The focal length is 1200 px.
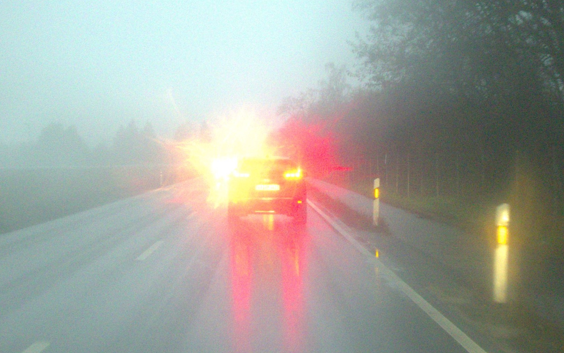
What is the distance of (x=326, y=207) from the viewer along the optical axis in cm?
2566

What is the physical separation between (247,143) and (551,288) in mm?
13415

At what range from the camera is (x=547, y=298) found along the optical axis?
12744mm

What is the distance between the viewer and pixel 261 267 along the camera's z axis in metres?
25.4

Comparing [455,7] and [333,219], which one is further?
[455,7]

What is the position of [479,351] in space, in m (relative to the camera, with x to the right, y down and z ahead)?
(1.56, 1.37, 9.53)

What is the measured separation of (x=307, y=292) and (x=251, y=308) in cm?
123

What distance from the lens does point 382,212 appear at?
26954mm

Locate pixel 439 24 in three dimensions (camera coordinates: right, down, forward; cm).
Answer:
(392, -377, 2997)

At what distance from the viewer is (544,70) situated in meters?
29.9

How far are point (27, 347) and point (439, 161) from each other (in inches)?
1753

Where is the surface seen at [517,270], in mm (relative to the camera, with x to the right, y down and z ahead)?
(2518, 995, 12911)

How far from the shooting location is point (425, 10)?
27828mm

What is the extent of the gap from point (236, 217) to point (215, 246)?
762 mm

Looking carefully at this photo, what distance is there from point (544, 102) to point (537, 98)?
33cm

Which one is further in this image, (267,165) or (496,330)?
(267,165)

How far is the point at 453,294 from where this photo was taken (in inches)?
543

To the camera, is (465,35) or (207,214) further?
(465,35)

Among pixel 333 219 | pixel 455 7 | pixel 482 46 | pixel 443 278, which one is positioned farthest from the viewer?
pixel 455 7

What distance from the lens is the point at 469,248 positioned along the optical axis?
13022 millimetres

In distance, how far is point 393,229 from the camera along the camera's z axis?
2632cm

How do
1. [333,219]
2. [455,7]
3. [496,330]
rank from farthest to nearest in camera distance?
[455,7] → [333,219] → [496,330]

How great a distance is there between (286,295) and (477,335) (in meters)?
15.5
